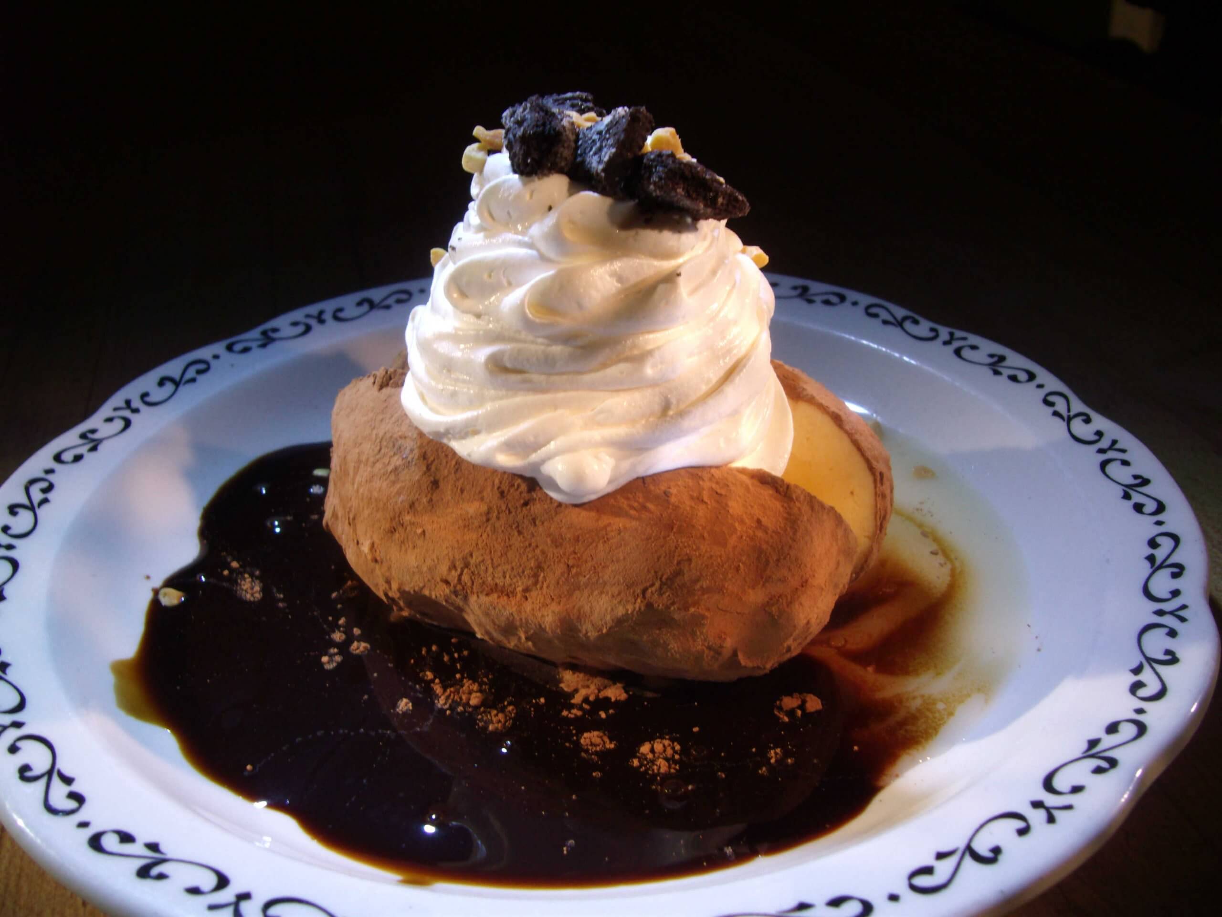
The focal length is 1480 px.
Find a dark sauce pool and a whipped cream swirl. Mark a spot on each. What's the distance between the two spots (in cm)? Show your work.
Dark sauce pool: pixel (468, 724), depth ≈ 31.2 cm
Whipped cream swirl: pixel (593, 340), depth ≈ 29.5 cm
Offset in the image plane ≈ 8.4 cm
Depth offset = 31.2 - 29.5 = 1.7 cm
Total distance = √(offset in the image plane² + depth offset²) = √(8.4² + 1.7²) = 8.6 cm
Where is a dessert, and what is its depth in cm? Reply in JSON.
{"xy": [603, 421], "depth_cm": 29.4}
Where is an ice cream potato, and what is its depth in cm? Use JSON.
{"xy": [617, 544], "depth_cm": 29.6}
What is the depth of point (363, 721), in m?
0.313
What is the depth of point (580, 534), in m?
0.298
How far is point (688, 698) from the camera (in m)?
0.314
